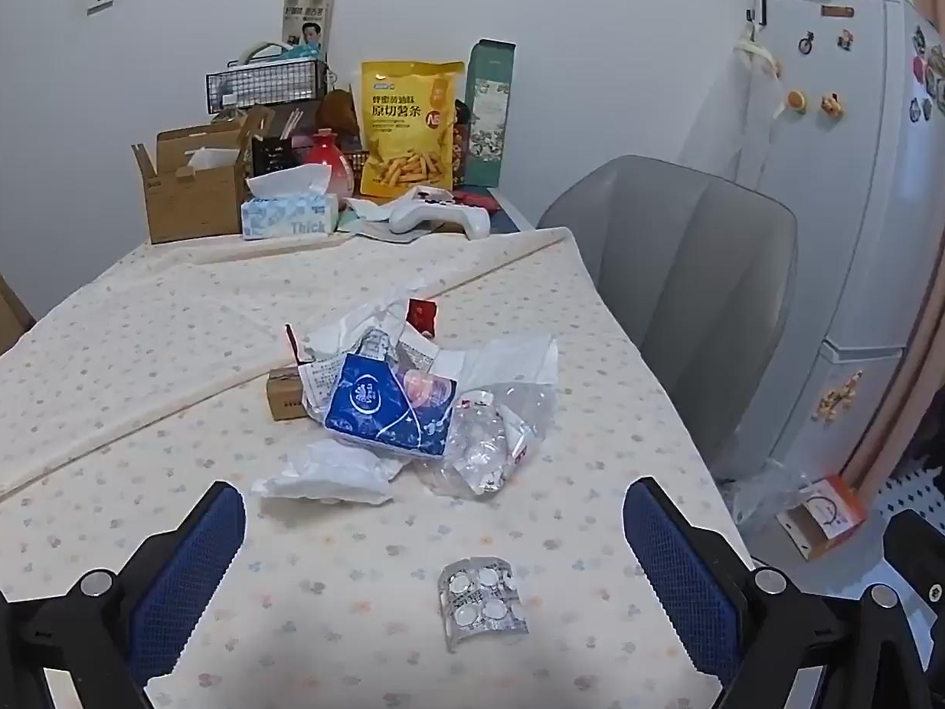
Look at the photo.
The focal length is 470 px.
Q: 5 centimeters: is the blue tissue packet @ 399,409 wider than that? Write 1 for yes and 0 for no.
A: 1
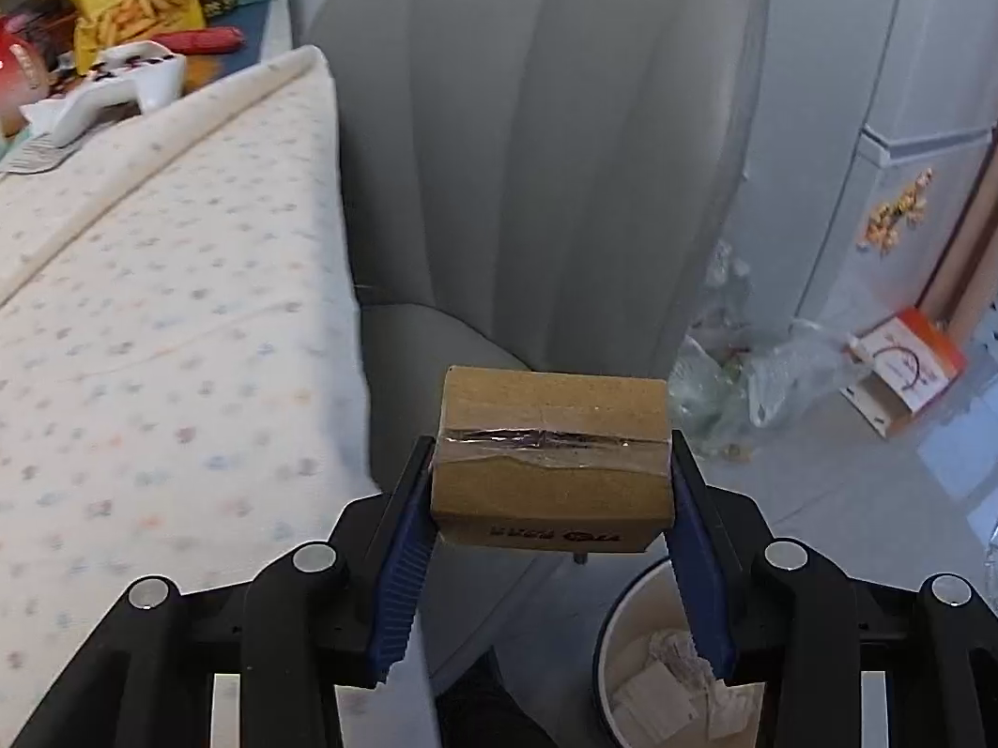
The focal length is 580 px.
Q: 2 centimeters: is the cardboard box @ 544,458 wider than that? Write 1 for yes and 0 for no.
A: 1
